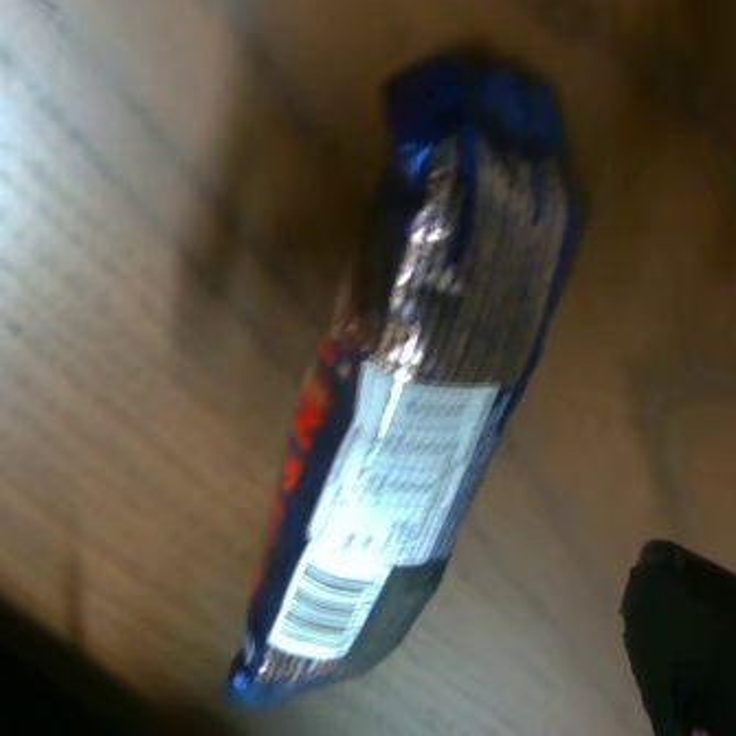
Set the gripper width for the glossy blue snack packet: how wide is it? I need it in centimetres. 3.6 cm.
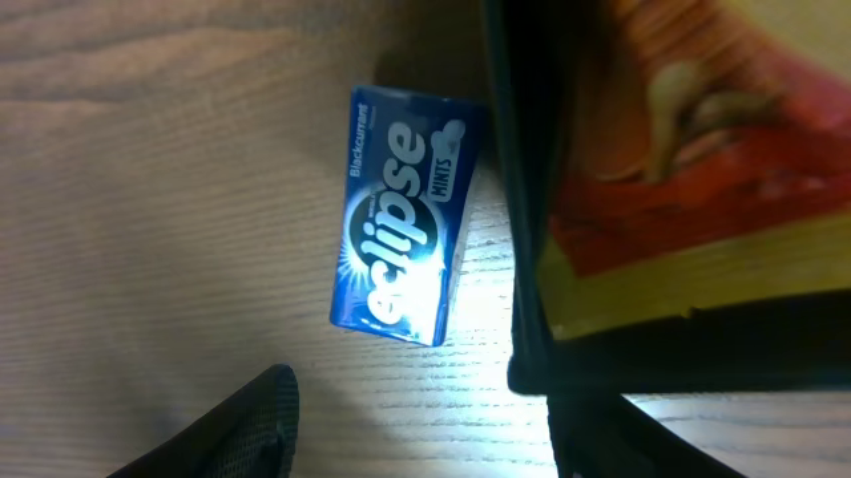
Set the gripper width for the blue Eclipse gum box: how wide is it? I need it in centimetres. 3.4 cm.
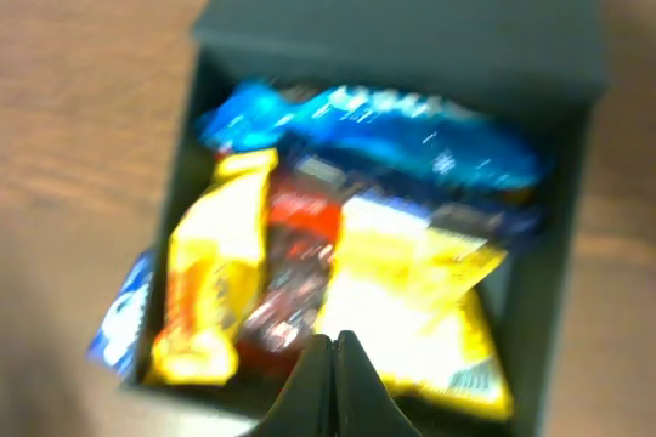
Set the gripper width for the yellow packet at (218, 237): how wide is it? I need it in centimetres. 4.8 cm.
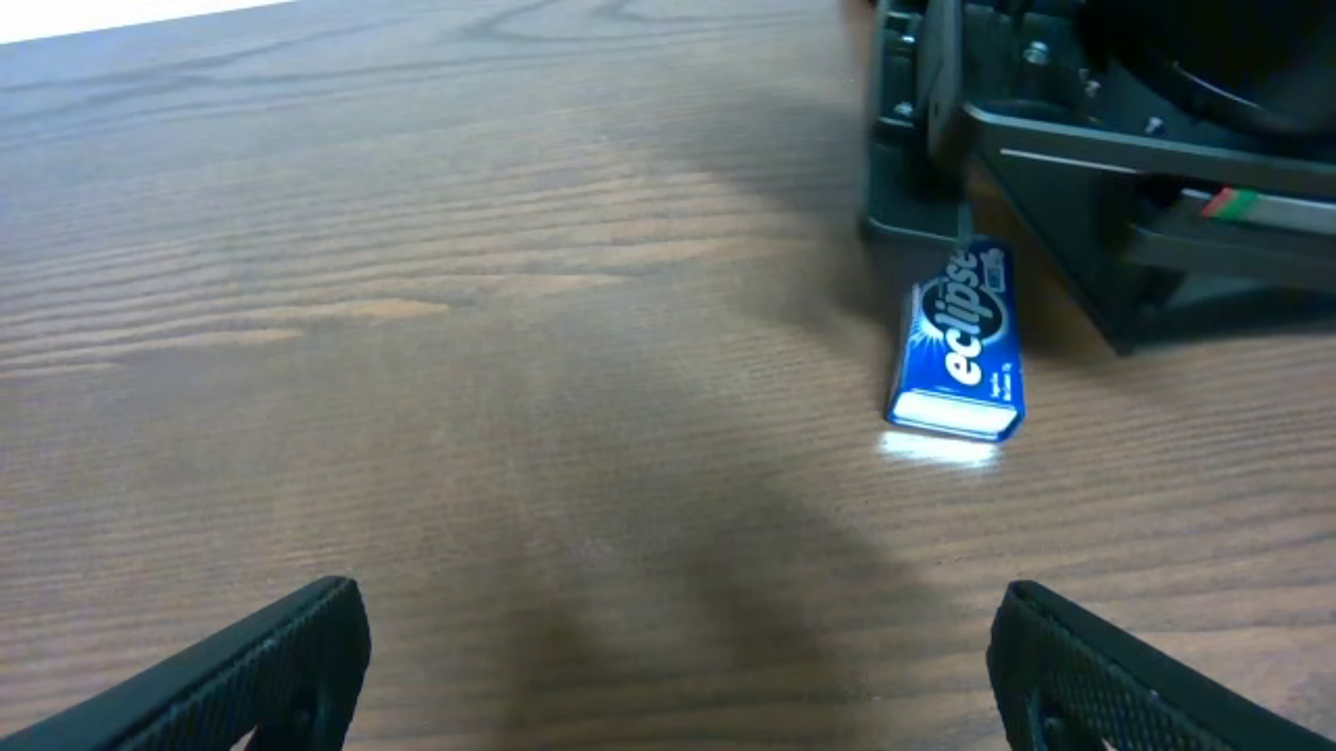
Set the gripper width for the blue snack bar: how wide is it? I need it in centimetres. 3.7 cm.
